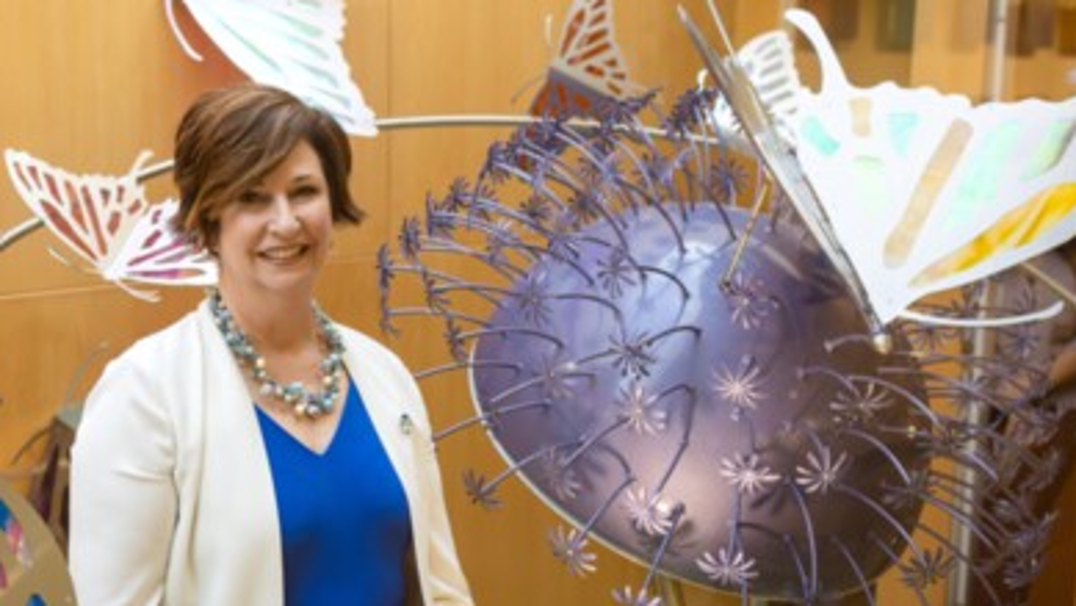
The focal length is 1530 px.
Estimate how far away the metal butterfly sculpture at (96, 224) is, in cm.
213.7
